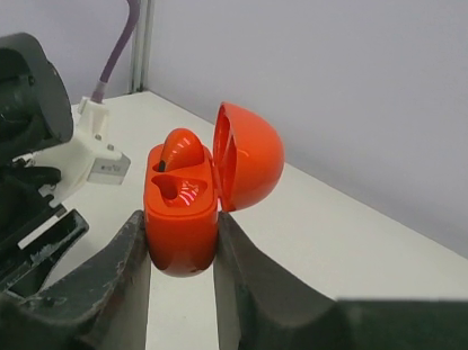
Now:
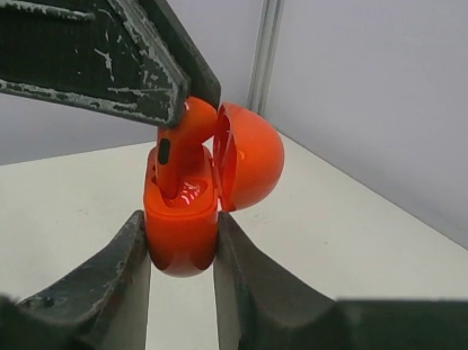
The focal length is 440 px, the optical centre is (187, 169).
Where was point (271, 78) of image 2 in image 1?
[151, 45]
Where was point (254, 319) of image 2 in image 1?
on the gripper
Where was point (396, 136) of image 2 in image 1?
[264, 91]
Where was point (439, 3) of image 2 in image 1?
out of view
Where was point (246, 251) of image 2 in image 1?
on the gripper
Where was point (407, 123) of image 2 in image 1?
[272, 78]
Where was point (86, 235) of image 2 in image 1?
out of view
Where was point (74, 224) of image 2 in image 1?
out of view
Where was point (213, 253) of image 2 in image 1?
on the gripper
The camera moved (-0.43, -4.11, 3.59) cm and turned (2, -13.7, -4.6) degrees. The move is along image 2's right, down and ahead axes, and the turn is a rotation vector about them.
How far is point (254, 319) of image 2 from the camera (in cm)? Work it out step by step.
In image 1: it moves with the camera, so can't triangulate
Estimated depth: about 6.7 cm
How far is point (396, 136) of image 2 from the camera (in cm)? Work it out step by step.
In image 1: (264, 91)
Lens distortion: small
Without the rotation = (264, 91) rotated by (-2, 13.7, 4.6) degrees = (385, 113)
Shift in y = 113 - 136 = -23 px
Pixels from centre = 113 - 169 = -56 px
Depth = (focal length * move down - pixels from centre * move ahead) / shift = (440 * (-4.11) - (-56) * 3.59) / (-23) = (-1808.4 - (-201.04)) / (-23) = -1607.36 / (-23) = 69.9 cm
